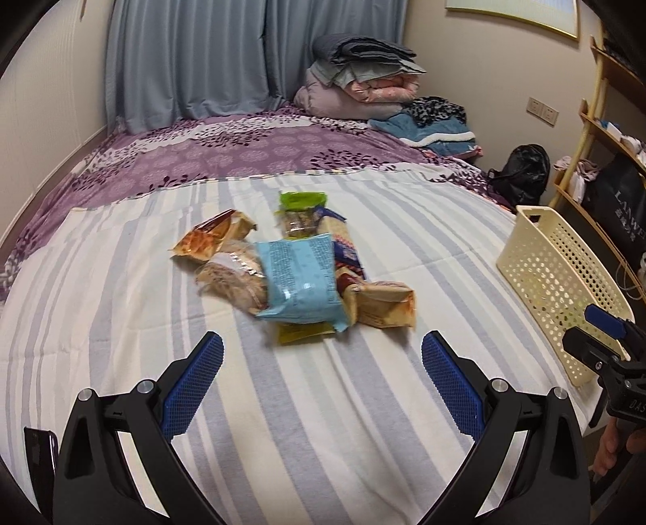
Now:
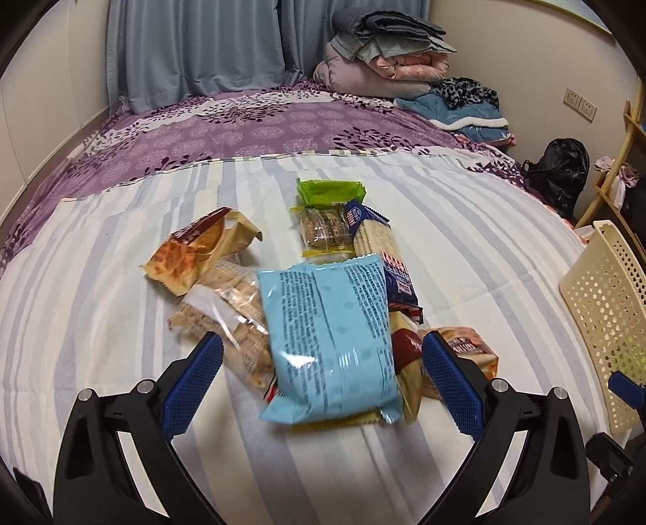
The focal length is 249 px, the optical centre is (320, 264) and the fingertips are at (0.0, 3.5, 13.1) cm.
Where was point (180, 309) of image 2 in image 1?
[204, 269]
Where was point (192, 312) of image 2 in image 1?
[214, 268]
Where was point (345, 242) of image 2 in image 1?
[311, 231]
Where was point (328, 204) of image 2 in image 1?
[301, 208]
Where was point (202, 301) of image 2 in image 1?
[222, 260]
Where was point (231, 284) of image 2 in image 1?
[240, 251]
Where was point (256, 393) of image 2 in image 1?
[255, 318]
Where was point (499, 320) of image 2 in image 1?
[431, 283]
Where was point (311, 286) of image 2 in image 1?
[288, 247]
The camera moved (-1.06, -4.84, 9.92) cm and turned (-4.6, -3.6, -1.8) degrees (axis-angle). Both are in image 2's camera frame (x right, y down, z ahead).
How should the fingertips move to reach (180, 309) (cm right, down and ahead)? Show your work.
In image 1: (204, 269)
Lens distortion: too large to triangulate
Estimated depth ≈ 14.6 cm
Right of the camera ≈ -9.4 cm
Down from the camera ≈ 3.0 cm
Offset = (right, down, depth) - fingertips = (-9.4, 3.0, 14.6) - (0.0, 3.5, 13.1) = (-9.4, -0.5, 1.5) cm
Between the fingers? no
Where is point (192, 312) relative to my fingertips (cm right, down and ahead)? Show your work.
In image 1: (214, 268)
Lens distortion: too large to triangulate
Estimated depth ≈ 14.0 cm
Right of the camera ≈ -8.1 cm
Down from the camera ≈ 3.0 cm
Offset = (right, down, depth) - fingertips = (-8.1, 3.0, 14.0) - (0.0, 3.5, 13.1) = (-8.1, -0.5, 0.9) cm
Between the fingers? no
